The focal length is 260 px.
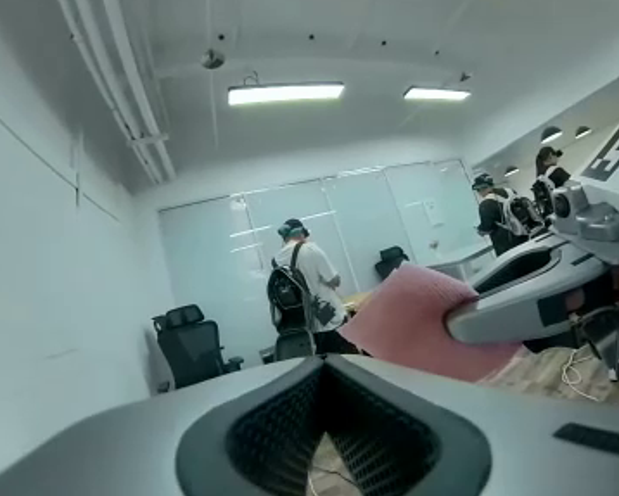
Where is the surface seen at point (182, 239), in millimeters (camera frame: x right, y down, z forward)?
(-1566, -95, 3044)

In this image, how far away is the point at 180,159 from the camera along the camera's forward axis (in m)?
3.160

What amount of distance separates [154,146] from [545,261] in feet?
10.509

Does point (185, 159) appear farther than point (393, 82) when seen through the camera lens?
No

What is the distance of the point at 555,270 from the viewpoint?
0.117 meters

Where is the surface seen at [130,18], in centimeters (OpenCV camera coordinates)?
(-138.8, -172.2, 134.0)

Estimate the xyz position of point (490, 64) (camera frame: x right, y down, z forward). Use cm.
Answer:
(355.5, -359.0, 378.5)

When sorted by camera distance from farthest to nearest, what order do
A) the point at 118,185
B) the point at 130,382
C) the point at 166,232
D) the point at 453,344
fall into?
the point at 166,232
the point at 118,185
the point at 130,382
the point at 453,344

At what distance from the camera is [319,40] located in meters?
2.764

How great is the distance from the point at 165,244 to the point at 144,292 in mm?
642

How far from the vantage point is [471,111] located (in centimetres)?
480.1

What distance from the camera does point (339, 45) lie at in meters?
2.919

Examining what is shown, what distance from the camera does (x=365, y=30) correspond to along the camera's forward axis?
2716 millimetres

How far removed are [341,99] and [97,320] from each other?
4.187 metres

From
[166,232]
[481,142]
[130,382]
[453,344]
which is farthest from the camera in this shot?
[481,142]

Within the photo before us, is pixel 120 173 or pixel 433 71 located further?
pixel 433 71

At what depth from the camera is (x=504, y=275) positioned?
170mm

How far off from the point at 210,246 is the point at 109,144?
164.9cm

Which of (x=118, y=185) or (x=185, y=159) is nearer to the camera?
(x=118, y=185)

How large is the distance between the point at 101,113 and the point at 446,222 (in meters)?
5.196

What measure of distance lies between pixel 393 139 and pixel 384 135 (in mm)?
179

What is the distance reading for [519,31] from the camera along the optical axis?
2855mm

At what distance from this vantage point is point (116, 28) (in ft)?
3.429
